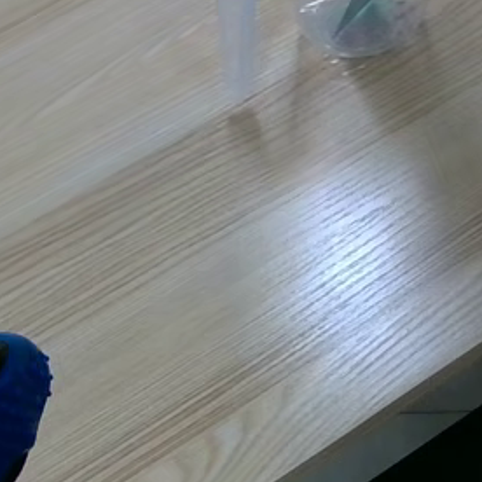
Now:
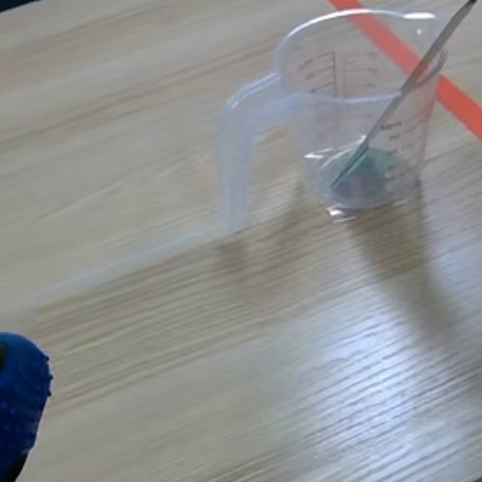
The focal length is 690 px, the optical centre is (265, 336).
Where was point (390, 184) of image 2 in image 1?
[395, 26]
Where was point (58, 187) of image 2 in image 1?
[42, 84]
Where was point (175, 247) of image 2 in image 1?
[183, 125]
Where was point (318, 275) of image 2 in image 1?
[338, 129]
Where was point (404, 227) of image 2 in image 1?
[416, 69]
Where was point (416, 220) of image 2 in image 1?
[427, 60]
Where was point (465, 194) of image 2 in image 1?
[472, 26]
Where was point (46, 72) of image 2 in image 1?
out of view
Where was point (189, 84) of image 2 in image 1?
out of view
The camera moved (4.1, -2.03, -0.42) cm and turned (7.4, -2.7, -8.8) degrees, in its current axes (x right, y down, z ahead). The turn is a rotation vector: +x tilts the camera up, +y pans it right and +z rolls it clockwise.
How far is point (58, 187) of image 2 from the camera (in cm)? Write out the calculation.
Match in image 1: (42, 84)
Lens distortion: small
Without the rotation = (42, 84) rotated by (-7.4, 2.7, 8.8) degrees = (118, 156)
Disparity in x = 118 - 58 = 60 px
Pixels from centre = 118 - 265 = -147 px
Depth = (focal length × move right - pixels from centre × move ahead) / disparity = (690 × 4.1 - (-147) × (-0.42)) / 60 = (2829 - 61.74) / 60 = 2767.26 / 60 = 46.1 cm
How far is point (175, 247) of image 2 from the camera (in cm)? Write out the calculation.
Match in image 1: (183, 125)
Lens distortion: small
Without the rotation = (183, 125) rotated by (-7.4, 2.7, 8.8) degrees = (243, 212)
Disparity in x = 243 - 175 = 68 px
Pixels from centre = 243 - 265 = -22 px
Depth = (focal length × move right - pixels from centre × move ahead) / disparity = (690 × 4.1 - (-22) × (-0.42)) / 68 = (2829 - 9.24) / 68 = 2819.76 / 68 = 41.5 cm
